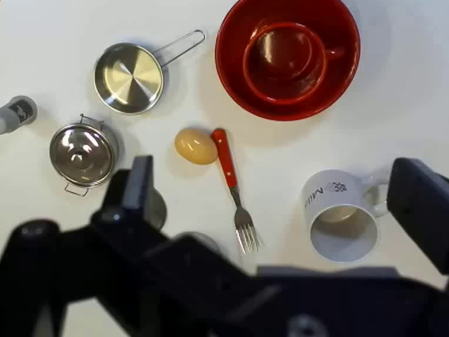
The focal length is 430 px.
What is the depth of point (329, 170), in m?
0.588
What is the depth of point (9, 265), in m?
0.097
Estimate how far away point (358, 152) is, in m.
0.576
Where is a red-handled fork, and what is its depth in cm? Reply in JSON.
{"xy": [226, 160], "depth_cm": 59.7}
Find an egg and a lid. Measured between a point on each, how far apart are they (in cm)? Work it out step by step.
Egg: pixel (197, 146), depth ≈ 57.1 cm
Lid: pixel (159, 210), depth ≈ 65.0 cm
Difference across the image ≈ 11.4 cm
Depth difference = 65.0 - 57.1 = 7.9 cm
Total distance = √(difference across the image² + depth difference²) = √(11.4² + 7.9²) = 13.9 cm
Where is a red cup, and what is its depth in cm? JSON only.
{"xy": [285, 62], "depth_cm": 55.0}
